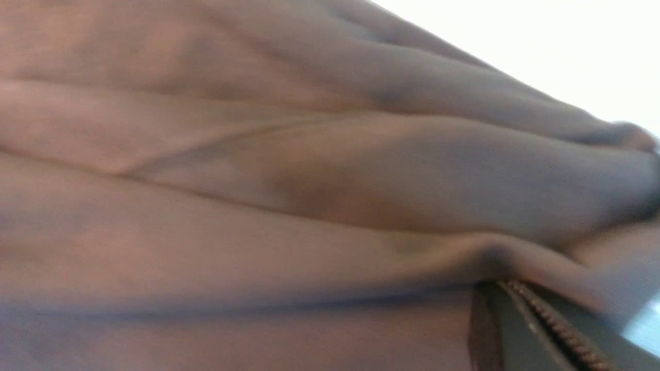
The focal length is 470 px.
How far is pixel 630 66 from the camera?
0.13 meters

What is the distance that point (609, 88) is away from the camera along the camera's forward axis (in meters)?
0.13

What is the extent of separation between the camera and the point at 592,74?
0.13m

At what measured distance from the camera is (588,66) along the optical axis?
130 mm

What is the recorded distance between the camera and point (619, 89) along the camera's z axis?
13.0 centimetres

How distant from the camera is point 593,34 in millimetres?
128
